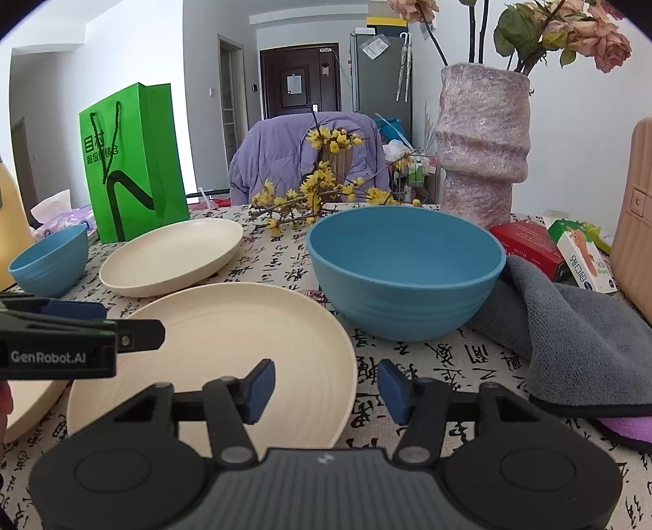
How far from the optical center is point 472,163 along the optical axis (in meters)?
0.31

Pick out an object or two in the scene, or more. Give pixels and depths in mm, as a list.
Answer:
- grey cloth (571, 326): 143 mm
- large blue bowl (403, 268): 282 mm

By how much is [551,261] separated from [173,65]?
3000 mm

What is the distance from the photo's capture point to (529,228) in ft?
1.10

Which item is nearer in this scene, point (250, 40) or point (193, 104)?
point (193, 104)

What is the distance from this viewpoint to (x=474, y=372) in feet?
0.63

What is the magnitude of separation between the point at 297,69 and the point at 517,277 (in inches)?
191.27

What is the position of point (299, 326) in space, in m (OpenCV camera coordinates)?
(-0.019, 0.023, 0.212)

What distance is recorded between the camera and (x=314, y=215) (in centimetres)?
42.4

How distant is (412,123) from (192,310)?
2.84 metres

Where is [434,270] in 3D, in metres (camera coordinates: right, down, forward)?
(0.100, -0.022, 0.270)

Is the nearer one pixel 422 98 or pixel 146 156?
pixel 146 156

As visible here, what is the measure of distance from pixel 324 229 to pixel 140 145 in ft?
1.19

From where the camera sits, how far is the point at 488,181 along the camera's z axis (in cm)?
32.6

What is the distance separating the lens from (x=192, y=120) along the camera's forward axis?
225.7cm

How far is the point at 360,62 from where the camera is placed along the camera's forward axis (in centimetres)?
219.5

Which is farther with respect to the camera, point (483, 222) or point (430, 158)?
point (430, 158)

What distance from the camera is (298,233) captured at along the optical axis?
41.6cm
